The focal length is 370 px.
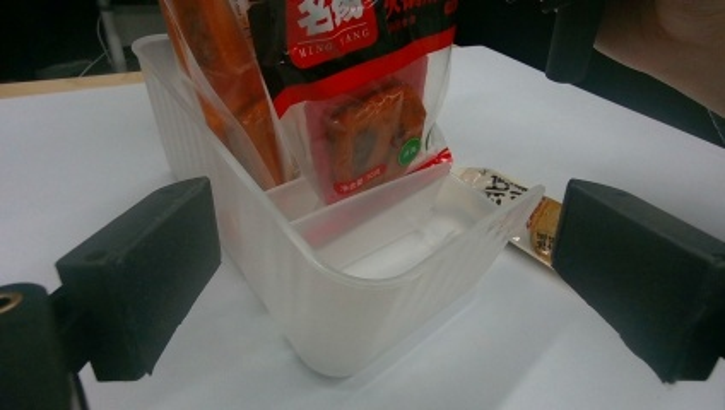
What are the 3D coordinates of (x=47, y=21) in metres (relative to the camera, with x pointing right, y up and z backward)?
(-1.369, 0.800, -1.601)

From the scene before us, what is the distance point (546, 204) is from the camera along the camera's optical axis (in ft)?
0.99

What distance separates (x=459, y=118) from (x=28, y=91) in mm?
449

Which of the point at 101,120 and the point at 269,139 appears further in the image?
the point at 101,120

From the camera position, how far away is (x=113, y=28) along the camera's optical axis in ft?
4.46

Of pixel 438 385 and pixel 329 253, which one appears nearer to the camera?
pixel 438 385

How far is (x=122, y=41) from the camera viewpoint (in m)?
1.45

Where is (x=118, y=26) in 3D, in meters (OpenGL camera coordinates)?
(-0.936, 0.688, -1.413)

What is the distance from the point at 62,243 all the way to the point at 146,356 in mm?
206

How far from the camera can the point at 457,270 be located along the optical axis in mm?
168

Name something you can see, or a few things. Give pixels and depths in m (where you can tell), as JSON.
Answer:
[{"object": "red packet", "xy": [368, 87], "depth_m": 0.164}, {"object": "clear plastic bin", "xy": [342, 275]}]

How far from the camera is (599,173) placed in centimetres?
39.1

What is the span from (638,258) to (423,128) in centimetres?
14.0

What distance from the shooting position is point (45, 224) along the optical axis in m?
0.23

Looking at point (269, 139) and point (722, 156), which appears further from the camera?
point (722, 156)

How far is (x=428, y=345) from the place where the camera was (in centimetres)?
20.5

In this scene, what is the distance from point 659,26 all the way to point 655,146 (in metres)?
0.34

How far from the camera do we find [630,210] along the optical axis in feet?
0.25
